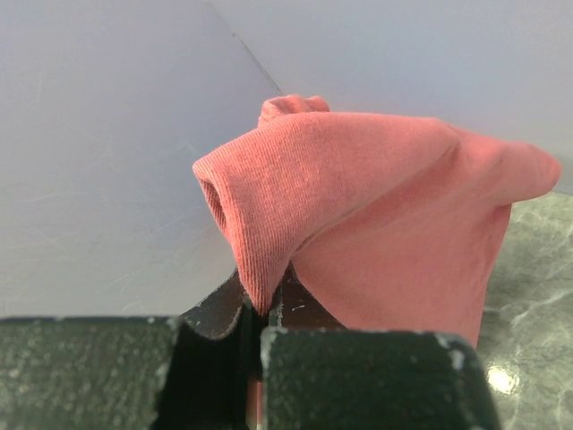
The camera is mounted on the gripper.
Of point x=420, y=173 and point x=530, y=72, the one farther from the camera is point x=530, y=72.
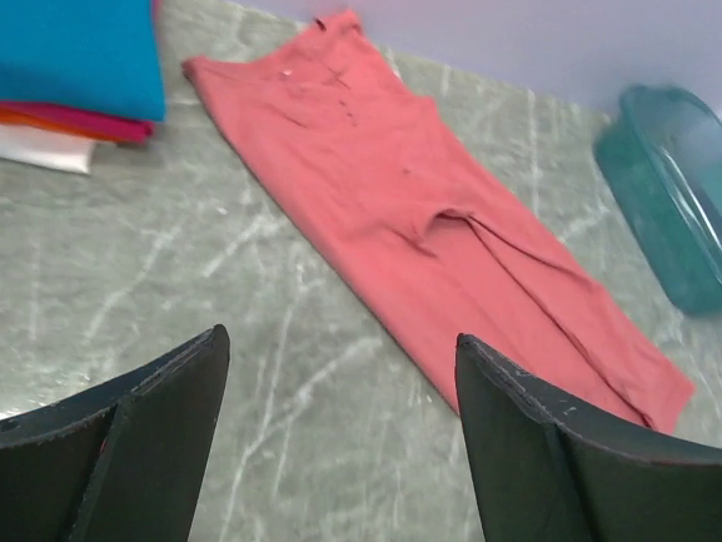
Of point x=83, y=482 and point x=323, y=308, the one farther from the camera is point x=323, y=308.
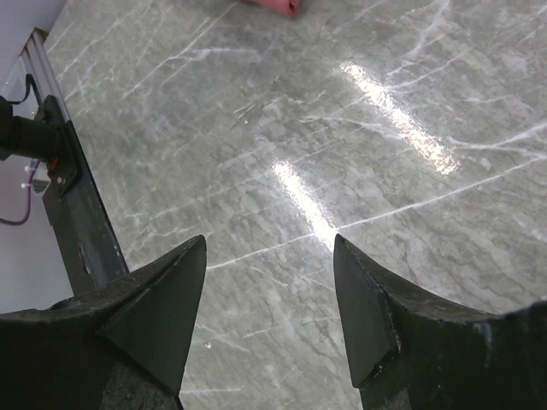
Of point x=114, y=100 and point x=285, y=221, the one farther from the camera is point x=114, y=100.
